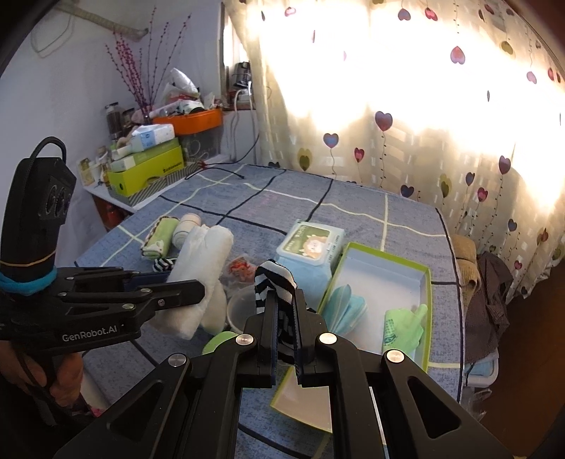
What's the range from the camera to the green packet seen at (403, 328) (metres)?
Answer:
approximately 0.235 m
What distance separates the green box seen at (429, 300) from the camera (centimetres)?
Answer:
approximately 25.8 cm
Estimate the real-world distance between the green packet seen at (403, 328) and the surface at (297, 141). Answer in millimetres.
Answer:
approximately 619 mm
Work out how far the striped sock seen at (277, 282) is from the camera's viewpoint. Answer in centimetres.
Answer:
approximately 12.1 cm
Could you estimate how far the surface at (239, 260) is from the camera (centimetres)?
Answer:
approximately 32.5 cm
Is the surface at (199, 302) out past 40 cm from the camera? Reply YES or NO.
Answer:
NO
